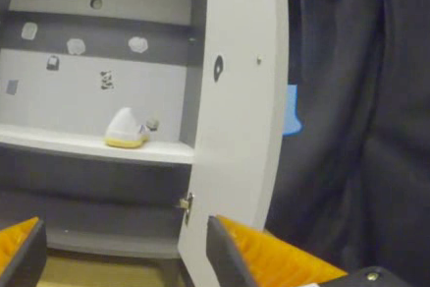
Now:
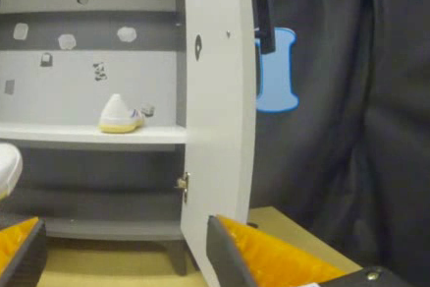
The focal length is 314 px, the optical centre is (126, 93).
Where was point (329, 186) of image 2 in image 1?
[322, 211]
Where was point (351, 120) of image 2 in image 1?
[351, 147]
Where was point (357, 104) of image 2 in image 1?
[359, 132]
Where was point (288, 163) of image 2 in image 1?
[284, 186]
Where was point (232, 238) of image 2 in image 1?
on the gripper
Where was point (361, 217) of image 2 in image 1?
[350, 244]
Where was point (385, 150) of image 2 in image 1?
[381, 180]
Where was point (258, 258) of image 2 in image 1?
on the gripper
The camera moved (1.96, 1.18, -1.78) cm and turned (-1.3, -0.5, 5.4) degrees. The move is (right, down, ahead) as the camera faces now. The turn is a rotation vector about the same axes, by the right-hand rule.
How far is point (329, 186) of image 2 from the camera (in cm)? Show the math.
In image 1: (322, 211)
Lens distortion: too large to triangulate
Estimated depth ≈ 95.1 cm
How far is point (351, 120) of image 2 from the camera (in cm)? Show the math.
In image 1: (351, 147)
Lens distortion: too large to triangulate
Estimated depth ≈ 93.0 cm
